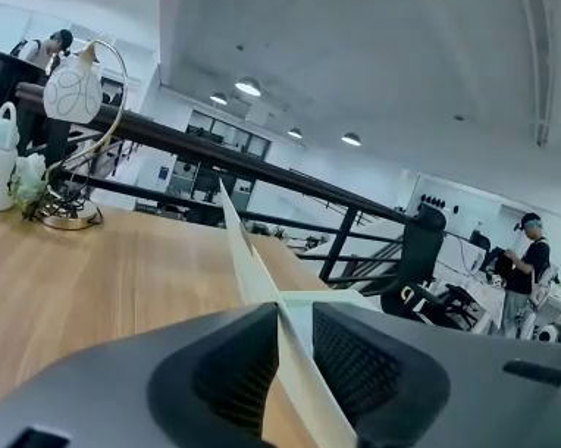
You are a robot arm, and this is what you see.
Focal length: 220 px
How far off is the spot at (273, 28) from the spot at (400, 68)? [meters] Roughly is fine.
2.47 m
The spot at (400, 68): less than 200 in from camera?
yep
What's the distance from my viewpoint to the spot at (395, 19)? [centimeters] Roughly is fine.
Estimated at 204 cm.
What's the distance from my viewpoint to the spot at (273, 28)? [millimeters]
The depth is 3184 mm.
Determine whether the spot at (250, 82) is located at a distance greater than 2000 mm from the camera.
yep
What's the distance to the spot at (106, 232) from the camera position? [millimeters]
470 mm.
